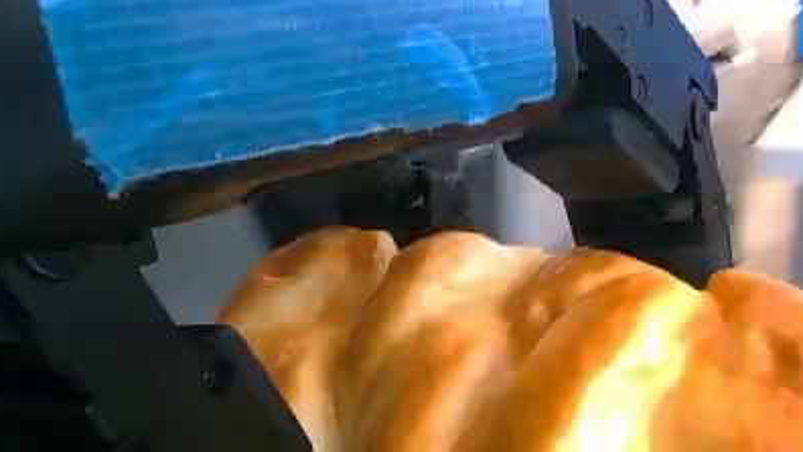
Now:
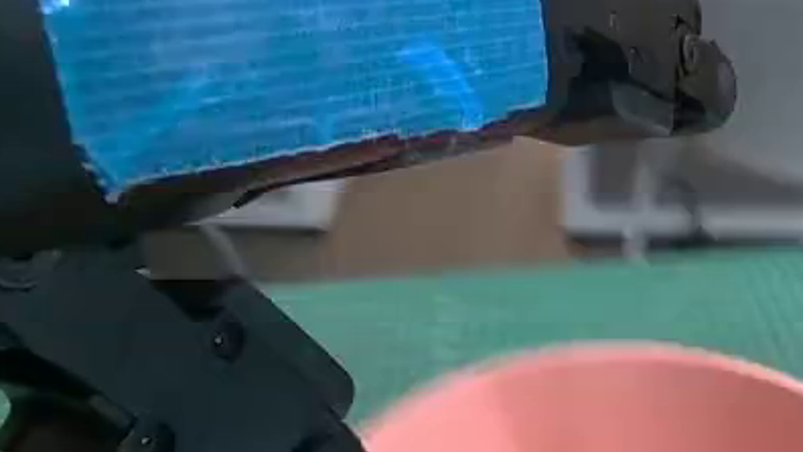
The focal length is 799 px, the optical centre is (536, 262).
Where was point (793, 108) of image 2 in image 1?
out of view
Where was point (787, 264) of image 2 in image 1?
out of view
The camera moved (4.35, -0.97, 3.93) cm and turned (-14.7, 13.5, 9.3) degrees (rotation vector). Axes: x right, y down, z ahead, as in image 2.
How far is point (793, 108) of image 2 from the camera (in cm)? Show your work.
In image 1: out of view, so can't triangulate
Estimated depth ≈ 95.7 cm
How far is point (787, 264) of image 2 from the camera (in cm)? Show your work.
In image 1: out of view, so can't triangulate
Estimated depth ≈ 46.3 cm
